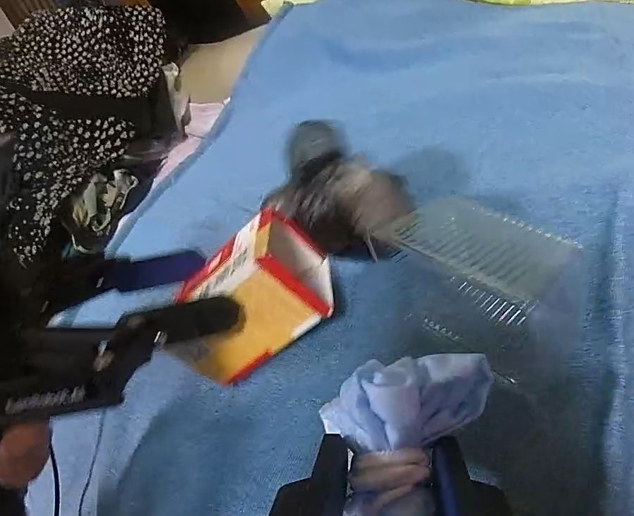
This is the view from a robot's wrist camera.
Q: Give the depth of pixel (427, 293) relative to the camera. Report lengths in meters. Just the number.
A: 0.204
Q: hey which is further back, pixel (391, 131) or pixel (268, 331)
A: pixel (391, 131)
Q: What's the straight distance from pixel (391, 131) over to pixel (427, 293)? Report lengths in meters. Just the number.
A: 0.185
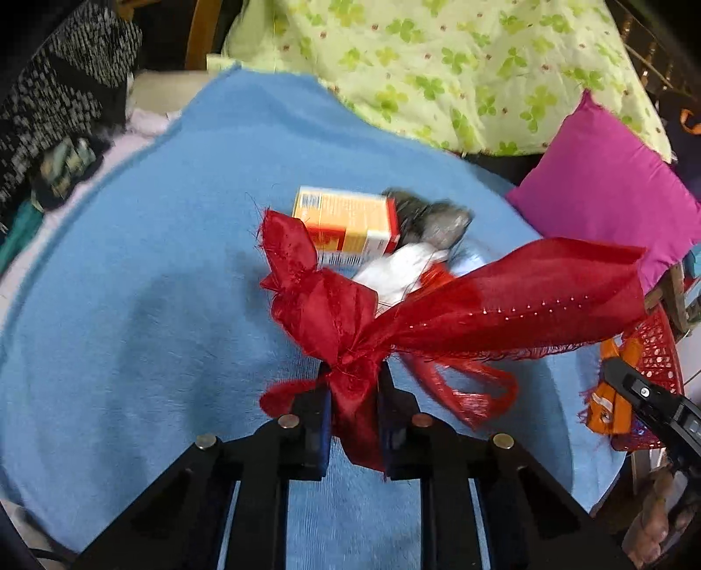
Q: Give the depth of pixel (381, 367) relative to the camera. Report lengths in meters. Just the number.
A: 0.112
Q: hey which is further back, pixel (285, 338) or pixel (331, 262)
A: pixel (331, 262)
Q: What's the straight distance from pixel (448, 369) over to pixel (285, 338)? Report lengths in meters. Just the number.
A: 0.122
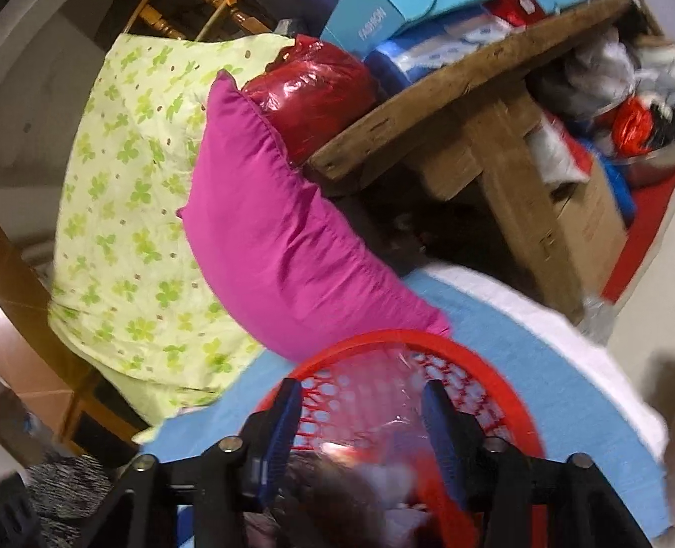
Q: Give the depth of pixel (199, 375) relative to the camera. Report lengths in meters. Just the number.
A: 0.926
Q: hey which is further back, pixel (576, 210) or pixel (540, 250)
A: pixel (576, 210)
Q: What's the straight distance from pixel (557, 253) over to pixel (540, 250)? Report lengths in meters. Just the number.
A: 0.050
